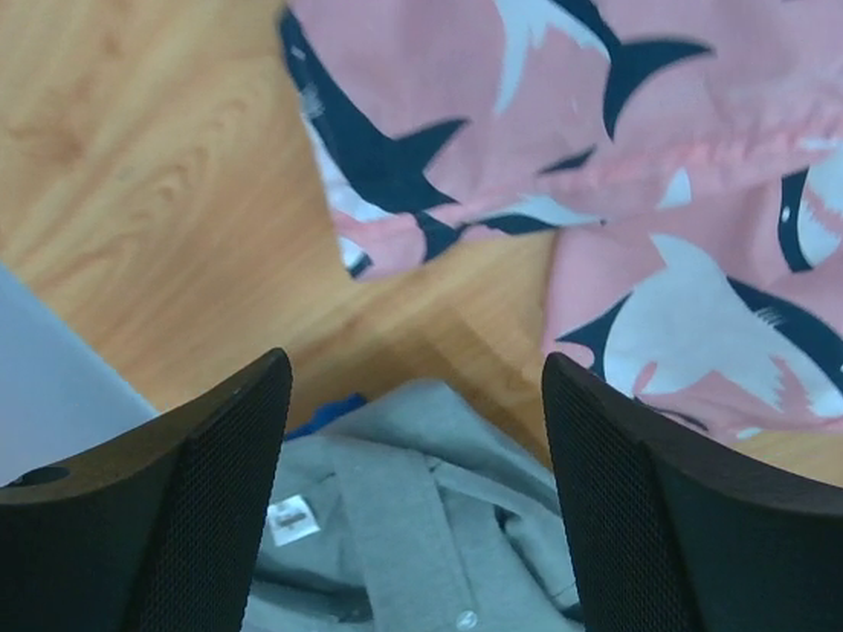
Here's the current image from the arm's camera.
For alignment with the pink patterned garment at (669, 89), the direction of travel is right.
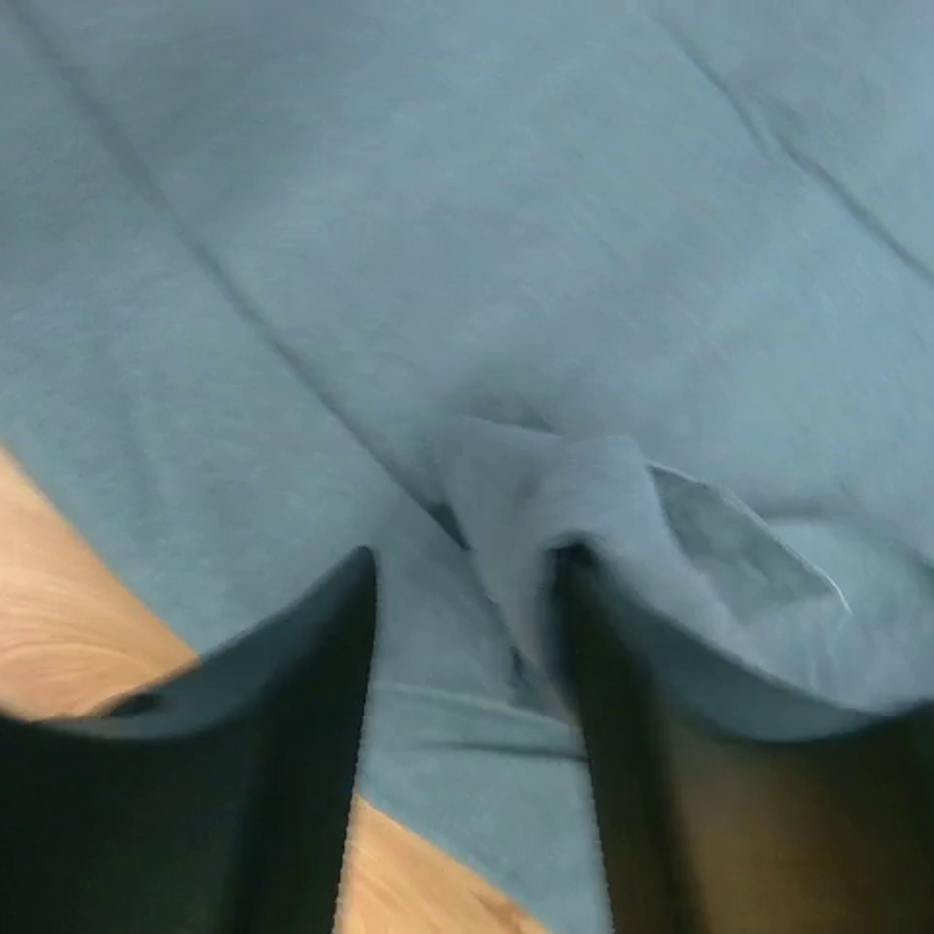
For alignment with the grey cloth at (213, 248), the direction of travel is left.
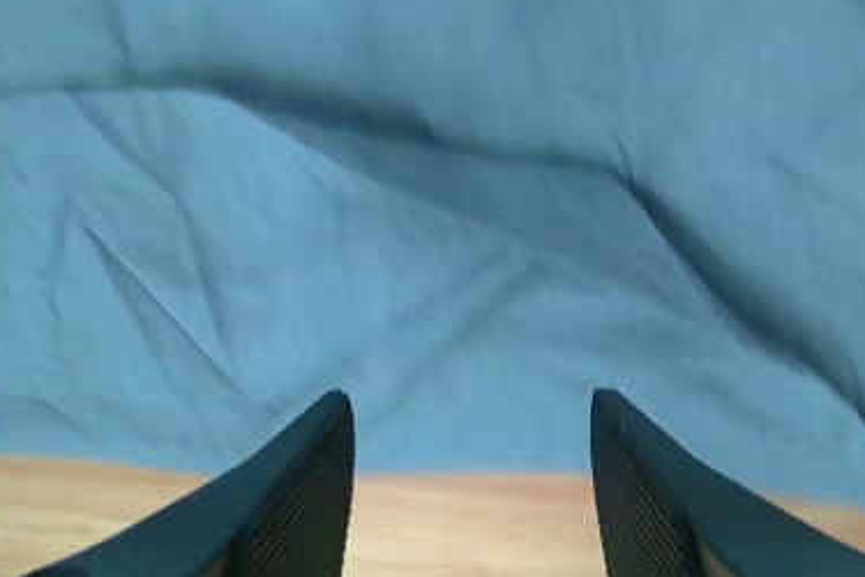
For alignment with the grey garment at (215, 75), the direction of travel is left.
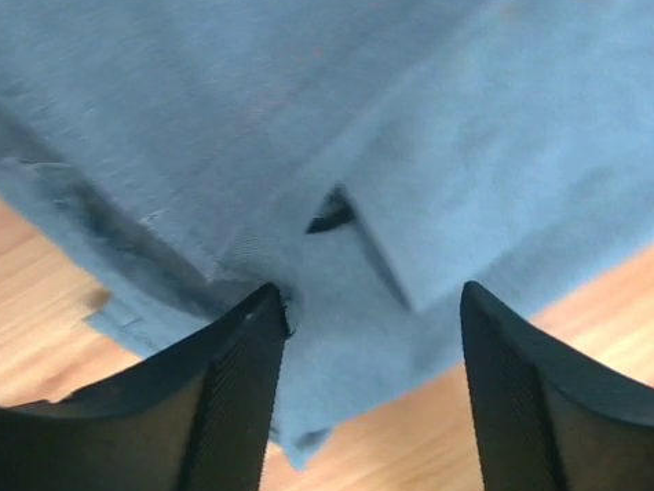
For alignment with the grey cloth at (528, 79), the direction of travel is right.
